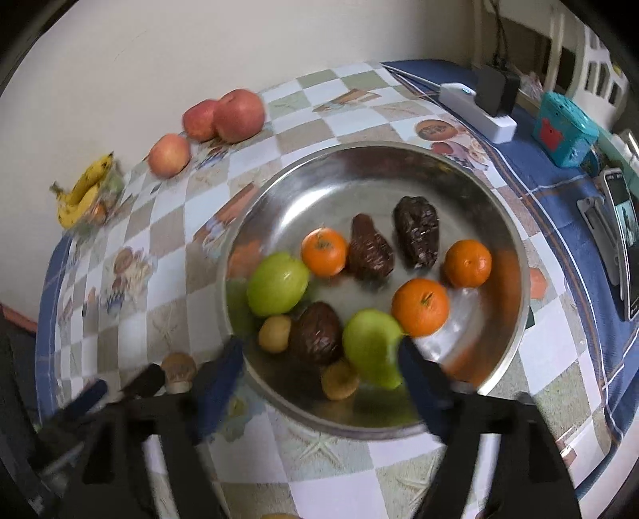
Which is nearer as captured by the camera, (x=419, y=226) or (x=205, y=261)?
(x=419, y=226)

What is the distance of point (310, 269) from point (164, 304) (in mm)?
170

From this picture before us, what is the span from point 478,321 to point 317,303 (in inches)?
4.75

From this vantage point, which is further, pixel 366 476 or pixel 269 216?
pixel 269 216

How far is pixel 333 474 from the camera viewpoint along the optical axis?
0.13 meters

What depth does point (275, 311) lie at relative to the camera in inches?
6.64

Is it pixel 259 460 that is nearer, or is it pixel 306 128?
pixel 259 460

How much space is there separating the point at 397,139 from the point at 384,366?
0.22 m

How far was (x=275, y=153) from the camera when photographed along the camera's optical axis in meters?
0.26

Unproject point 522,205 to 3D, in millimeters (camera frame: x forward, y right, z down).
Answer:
(173, 201, -68)

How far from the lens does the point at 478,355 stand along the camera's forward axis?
13.4cm

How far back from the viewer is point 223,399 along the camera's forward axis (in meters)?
0.08

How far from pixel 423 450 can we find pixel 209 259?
0.25 metres

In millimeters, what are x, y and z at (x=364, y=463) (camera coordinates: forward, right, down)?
(133, 33, 133)

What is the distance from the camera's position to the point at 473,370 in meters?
0.13

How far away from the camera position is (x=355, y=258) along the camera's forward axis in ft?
0.55

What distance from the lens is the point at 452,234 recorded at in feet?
0.59

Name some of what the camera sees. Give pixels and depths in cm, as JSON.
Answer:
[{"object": "steel bowl", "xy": [486, 219], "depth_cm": 16.0}]
